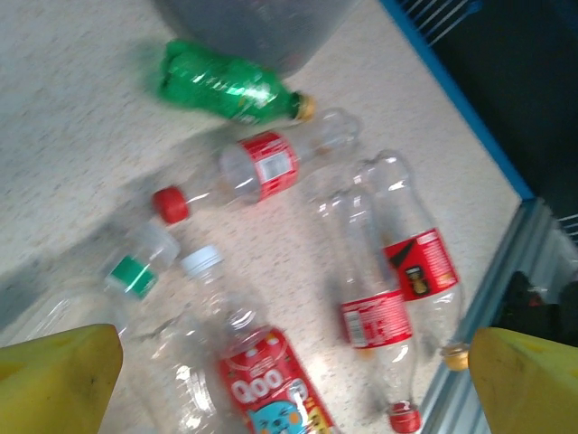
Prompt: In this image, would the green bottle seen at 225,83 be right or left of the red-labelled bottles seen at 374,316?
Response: Left

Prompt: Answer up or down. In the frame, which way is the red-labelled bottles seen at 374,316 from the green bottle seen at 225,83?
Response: Down

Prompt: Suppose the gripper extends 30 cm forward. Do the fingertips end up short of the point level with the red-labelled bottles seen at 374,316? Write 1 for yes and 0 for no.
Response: 0

